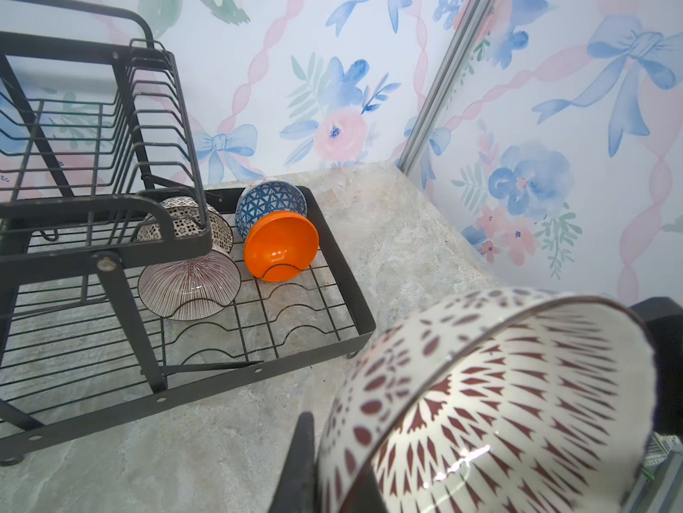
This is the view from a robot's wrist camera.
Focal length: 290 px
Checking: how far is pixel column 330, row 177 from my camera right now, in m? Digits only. 0.682
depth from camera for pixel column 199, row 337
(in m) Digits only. 0.366
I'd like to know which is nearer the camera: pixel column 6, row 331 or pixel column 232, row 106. pixel column 6, row 331
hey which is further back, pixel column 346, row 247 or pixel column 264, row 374 pixel column 346, row 247
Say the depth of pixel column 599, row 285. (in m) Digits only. 0.551
